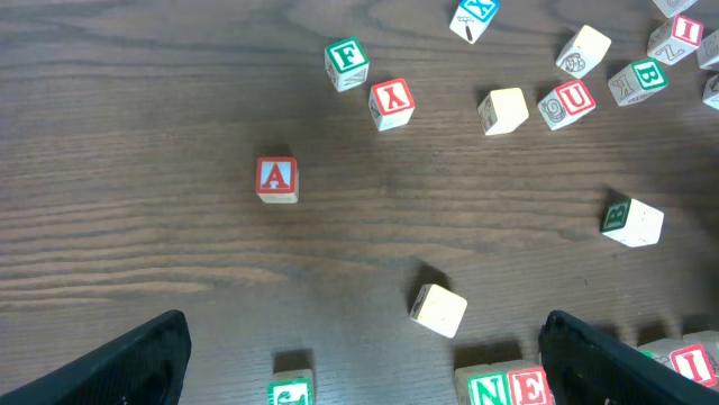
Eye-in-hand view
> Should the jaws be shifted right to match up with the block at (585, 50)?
yep
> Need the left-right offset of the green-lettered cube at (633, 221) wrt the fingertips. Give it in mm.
right 228 mm
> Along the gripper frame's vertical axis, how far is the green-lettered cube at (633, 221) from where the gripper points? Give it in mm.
down 75 mm
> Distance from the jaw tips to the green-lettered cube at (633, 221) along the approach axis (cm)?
19.5 cm
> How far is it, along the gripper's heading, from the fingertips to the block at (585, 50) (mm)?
300 mm
